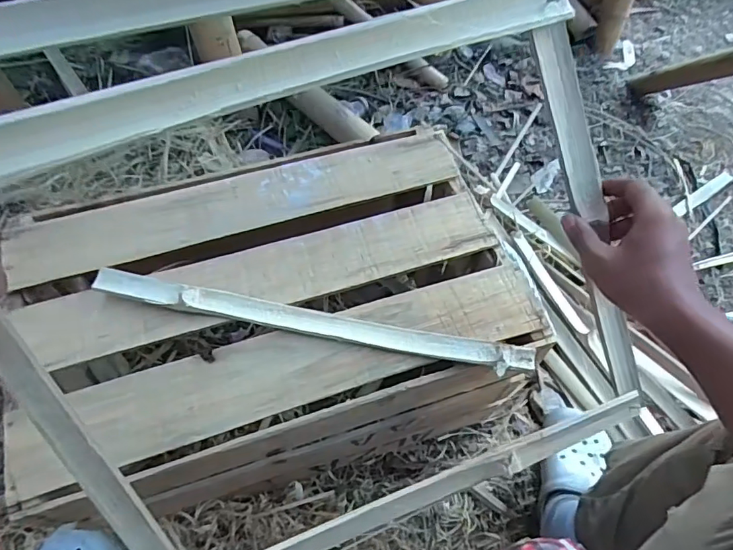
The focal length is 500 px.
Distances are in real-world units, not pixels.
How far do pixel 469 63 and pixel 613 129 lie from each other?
15.84 inches

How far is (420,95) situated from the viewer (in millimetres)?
1266

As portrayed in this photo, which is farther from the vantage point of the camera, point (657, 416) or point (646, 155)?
point (646, 155)

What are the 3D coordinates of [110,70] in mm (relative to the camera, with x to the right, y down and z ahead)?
(-647, -516, 1251)

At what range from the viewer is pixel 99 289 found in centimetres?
56.4

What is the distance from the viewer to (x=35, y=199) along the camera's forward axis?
1.01m

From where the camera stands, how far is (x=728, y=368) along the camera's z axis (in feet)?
1.16

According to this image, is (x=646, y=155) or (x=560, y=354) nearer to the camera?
(x=560, y=354)

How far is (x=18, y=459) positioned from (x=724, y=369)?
0.62 m

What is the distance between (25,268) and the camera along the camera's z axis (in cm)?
60.1

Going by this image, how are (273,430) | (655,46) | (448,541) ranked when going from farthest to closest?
(655,46), (448,541), (273,430)

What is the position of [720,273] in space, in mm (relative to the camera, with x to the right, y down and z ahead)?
(721, -3, 1009)

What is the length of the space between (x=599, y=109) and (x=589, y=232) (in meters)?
0.97

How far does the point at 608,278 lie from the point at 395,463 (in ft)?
1.73

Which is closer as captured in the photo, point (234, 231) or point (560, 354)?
point (234, 231)

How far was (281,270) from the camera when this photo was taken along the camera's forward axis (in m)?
0.60

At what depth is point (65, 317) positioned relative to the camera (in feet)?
1.81

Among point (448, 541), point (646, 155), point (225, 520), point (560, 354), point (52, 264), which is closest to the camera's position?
point (52, 264)

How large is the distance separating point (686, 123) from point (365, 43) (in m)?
1.20

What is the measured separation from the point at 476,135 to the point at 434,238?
2.257ft

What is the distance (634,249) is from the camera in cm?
39.7

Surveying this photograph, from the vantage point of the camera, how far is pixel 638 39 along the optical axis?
1.46 meters

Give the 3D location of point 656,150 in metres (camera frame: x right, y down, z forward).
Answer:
(0.683, -0.293, 1.167)
